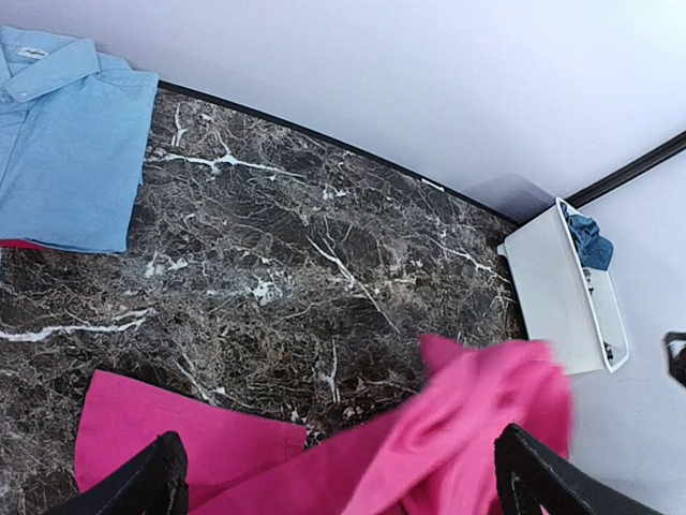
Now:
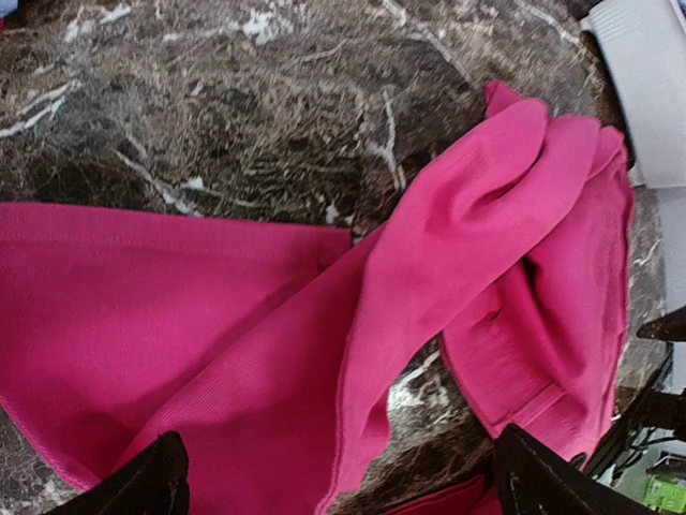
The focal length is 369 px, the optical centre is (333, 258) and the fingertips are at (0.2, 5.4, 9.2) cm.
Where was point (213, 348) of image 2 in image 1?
[222, 485]
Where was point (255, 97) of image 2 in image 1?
[257, 341]
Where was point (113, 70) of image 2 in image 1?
[176, 308]
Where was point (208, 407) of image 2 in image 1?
out of view
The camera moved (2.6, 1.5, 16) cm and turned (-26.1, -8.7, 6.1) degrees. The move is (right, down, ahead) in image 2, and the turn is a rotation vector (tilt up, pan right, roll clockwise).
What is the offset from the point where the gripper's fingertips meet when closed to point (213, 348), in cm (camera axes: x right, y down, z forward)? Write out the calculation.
Same point in image 1: (222, 485)
Lens distortion: too large to triangulate
Depth ≈ 17.5 cm
Right of the camera ≈ -6.0 cm
Down from the camera ≈ 4.5 cm
Offset = (right, down, depth) - fingertips = (-6.0, 4.5, 17.5) - (0.2, 5.4, 9.2) = (-6.2, -0.9, 8.3) cm
If I closed now, would that point be between the fingertips? no
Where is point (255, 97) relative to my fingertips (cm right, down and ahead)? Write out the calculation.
Same point in image 1: (257, 341)
Lens distortion: too large to triangulate
Depth ≈ 19.6 cm
Right of the camera ≈ -4.5 cm
Down from the camera ≈ -9.4 cm
Offset = (right, down, depth) - fingertips = (-4.5, -9.4, 19.6) - (0.2, 5.4, 9.2) = (-4.7, -14.8, 10.4) cm
If I closed now, would that point be between the fingertips? no
